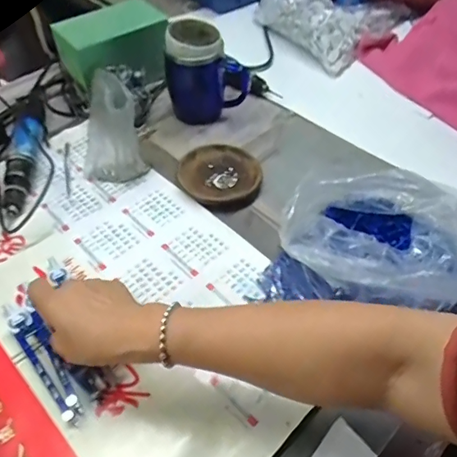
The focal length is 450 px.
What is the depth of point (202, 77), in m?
0.631
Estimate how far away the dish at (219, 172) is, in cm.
60.5
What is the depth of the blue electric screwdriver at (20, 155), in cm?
62.8
